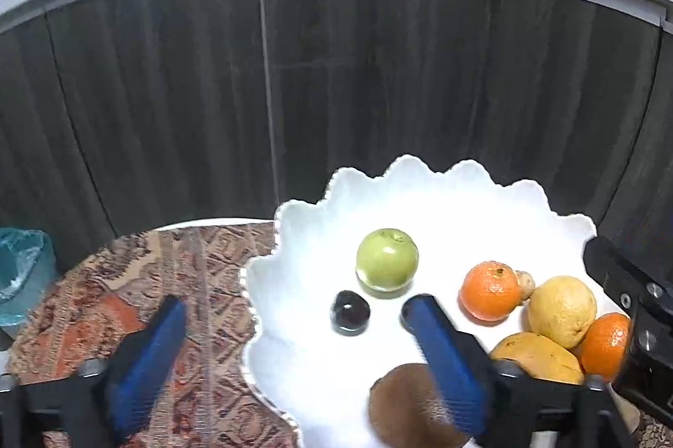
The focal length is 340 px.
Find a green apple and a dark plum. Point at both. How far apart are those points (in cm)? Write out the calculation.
Green apple: at (387, 260), depth ≈ 22.9 cm
Dark plum: at (349, 312), depth ≈ 21.6 cm
Difference across the image ≈ 4.3 cm
Depth difference = 22.9 − 21.6 = 1.3 cm
Total distance = √(difference across the image² + depth difference²) = √(4.3² + 1.3²) = 4.5 cm
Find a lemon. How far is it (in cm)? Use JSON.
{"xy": [561, 311], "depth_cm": 16.7}
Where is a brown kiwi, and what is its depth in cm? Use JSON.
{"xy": [409, 419], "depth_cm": 13.5}
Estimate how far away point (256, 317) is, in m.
0.18
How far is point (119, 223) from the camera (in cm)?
71.0
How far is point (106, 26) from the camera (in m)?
0.45
